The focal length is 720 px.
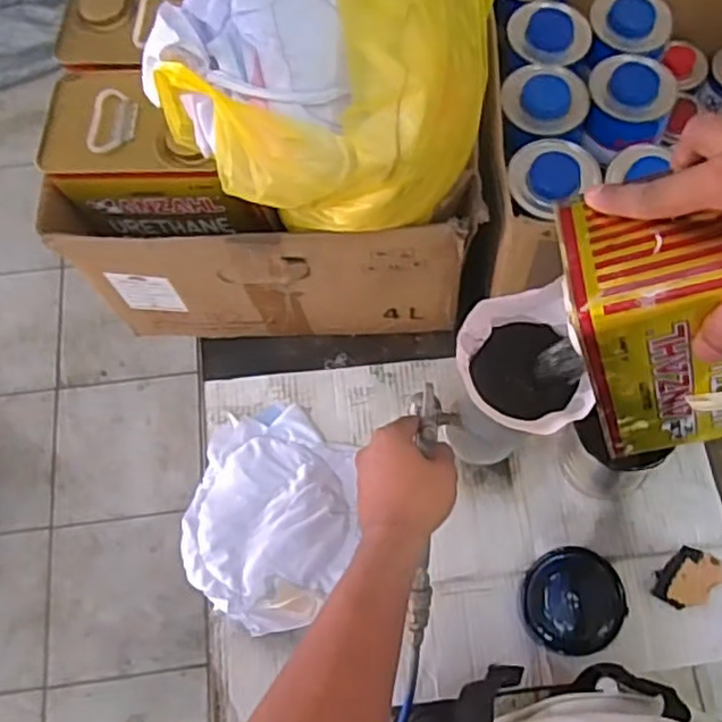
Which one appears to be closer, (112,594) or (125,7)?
(125,7)

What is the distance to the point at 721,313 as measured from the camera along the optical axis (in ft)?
1.132

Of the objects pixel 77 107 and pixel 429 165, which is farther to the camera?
pixel 77 107

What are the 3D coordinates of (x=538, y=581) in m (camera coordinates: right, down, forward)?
(0.178, 0.221, 0.684)

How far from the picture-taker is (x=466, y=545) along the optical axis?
708 millimetres

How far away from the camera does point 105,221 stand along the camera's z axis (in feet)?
2.255

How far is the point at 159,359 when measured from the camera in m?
1.563

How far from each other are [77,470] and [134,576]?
0.828 ft

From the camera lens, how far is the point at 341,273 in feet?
2.258

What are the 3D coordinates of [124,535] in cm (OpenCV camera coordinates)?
(-45.7, 34.9, 143.7)

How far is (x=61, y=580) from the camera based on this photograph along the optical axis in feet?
4.594

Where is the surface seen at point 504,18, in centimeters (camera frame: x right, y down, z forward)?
(14.5, -33.3, 72.1)

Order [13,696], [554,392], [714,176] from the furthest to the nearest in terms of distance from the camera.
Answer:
[13,696] → [554,392] → [714,176]

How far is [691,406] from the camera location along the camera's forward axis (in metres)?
0.419

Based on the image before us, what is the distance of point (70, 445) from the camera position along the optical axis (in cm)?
151.7

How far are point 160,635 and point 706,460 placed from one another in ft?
3.354

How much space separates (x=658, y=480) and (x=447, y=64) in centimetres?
45.5

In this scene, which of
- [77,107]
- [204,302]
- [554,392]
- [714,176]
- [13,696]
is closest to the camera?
[714,176]

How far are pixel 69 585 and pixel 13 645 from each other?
0.448 feet

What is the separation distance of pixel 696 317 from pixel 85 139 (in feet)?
1.675

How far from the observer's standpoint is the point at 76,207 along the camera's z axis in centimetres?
67.8

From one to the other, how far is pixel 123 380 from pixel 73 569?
391 millimetres

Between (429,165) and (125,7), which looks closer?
(429,165)
